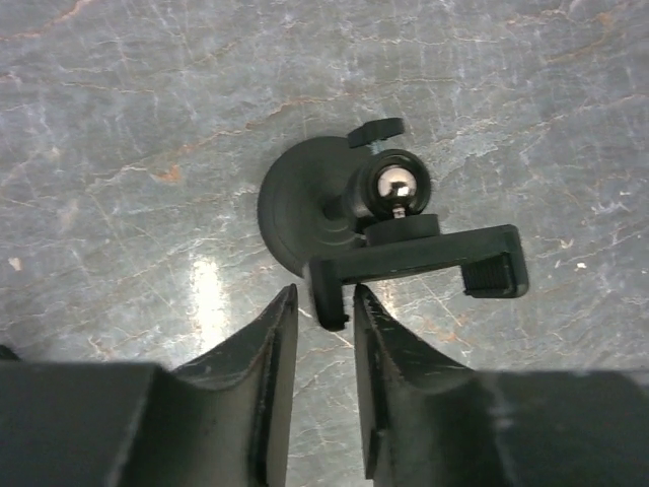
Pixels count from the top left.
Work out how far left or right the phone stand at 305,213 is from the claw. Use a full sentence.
With respect to the gripper tips, the lateral displacement of the phone stand at 305,213 is 1.6 cm to the left.

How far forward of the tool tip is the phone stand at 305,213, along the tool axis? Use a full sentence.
The gripper's remaining advance to be level with the phone stand at 305,213 is 12.3 cm.

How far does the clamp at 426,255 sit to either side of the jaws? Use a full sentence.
The arm's lateral step to align the jaws with the clamp at 426,255 is 3.2 cm to the right.

